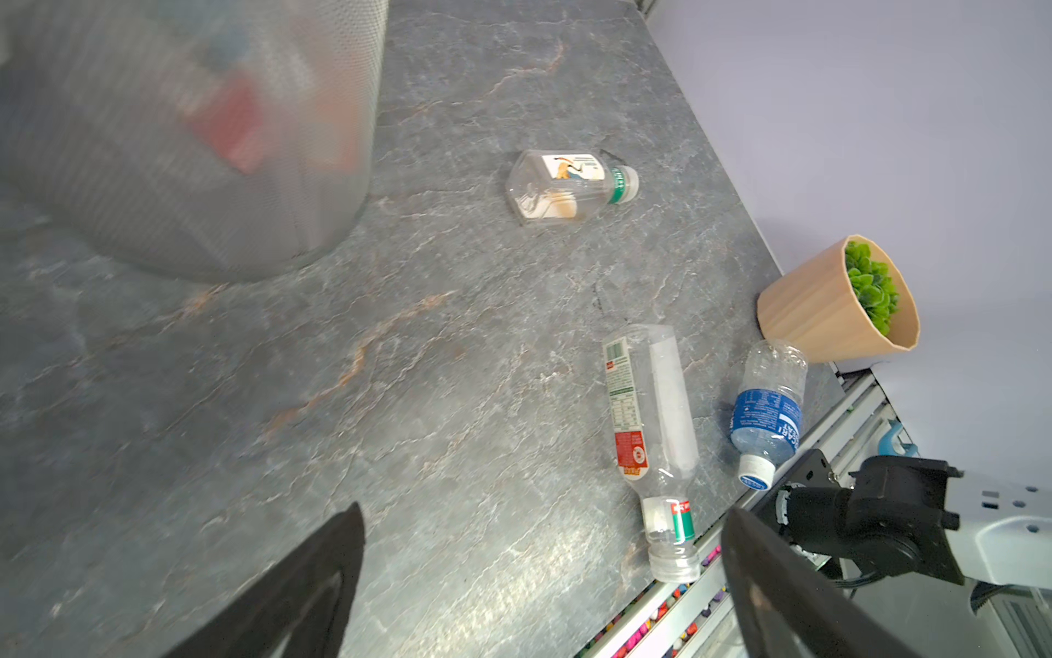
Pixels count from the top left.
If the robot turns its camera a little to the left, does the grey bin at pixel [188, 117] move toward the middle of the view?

yes

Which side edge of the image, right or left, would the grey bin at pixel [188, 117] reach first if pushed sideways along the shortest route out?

left

